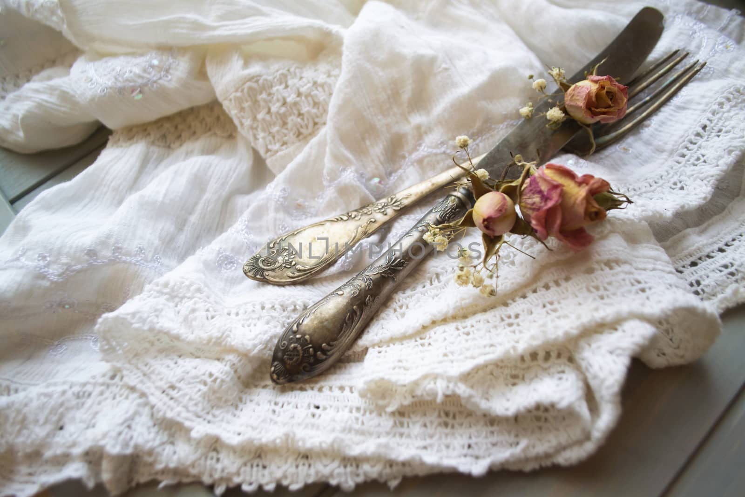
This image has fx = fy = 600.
The tarnished silverware seen at (x=404, y=255) is how far from the camera? A rough figure will do. Don't use digits.
Answer:
Eight inches
The fork tine seen at (x=651, y=108) is how far from the camera? A rough figure will do. Don't use digits.
Answer:
Ten inches
The vintage silver fork seen at (x=377, y=214) is how far from the camera? A rough figure will do. Don't use digits.
Answer:
Nine inches
Point (x=138, y=13) is how far from the camera? A rough figure will do. Don't use digits.
Answer:
Ten inches
